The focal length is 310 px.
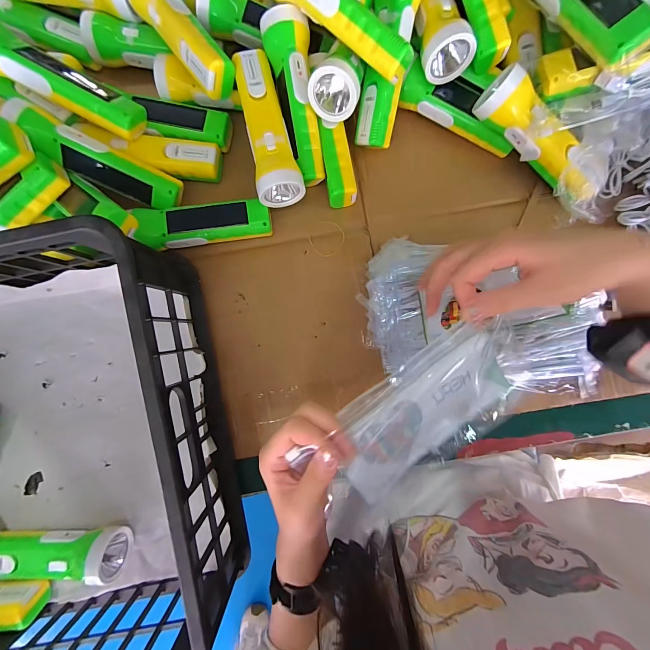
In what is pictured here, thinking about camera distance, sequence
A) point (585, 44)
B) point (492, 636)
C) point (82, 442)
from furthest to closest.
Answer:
point (82, 442) → point (585, 44) → point (492, 636)

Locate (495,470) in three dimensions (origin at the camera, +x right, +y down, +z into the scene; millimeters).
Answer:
(229, 195, 415)

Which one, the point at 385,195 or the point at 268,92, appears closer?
the point at 268,92

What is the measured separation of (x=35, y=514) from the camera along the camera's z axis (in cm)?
37.5

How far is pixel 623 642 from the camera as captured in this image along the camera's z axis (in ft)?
0.61

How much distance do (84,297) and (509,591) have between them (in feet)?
1.69

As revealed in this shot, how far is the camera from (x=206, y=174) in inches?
15.06

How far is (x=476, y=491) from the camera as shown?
387 mm

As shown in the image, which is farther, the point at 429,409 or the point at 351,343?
the point at 351,343

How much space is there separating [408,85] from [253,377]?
0.40 metres

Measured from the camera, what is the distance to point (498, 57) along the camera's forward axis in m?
0.34

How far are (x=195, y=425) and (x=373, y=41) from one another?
1.345 feet

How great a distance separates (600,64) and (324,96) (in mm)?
270

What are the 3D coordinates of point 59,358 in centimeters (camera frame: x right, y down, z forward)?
(-32.5, 4.1, 38.1)

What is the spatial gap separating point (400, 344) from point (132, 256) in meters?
0.29

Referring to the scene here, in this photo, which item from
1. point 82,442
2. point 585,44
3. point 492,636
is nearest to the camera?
point 492,636

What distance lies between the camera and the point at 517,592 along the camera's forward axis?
231 millimetres

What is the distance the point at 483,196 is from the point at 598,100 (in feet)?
0.42

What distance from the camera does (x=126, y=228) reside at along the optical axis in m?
0.31

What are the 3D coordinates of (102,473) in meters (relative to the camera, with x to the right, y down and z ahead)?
(-0.269, 0.180, 0.375)

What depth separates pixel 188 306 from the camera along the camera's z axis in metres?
0.36

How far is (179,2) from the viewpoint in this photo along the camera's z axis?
1.140 ft
